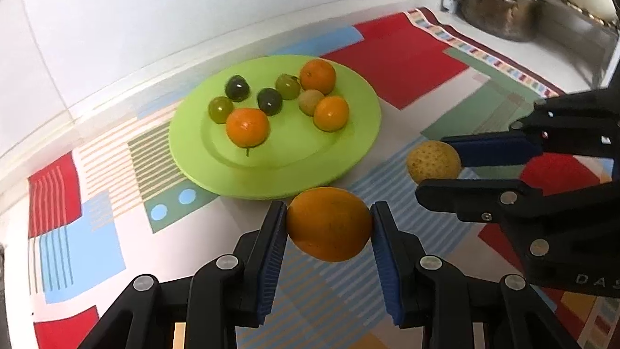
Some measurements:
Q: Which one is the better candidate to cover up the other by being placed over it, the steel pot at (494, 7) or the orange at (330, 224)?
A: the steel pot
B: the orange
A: A
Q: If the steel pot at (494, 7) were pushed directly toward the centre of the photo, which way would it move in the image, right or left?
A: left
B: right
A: A
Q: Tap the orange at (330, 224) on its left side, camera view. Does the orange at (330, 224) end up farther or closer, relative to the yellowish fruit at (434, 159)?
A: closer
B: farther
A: A
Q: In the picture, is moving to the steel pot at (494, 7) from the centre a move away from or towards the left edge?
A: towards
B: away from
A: B
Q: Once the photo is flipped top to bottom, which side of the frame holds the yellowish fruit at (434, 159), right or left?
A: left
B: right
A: B
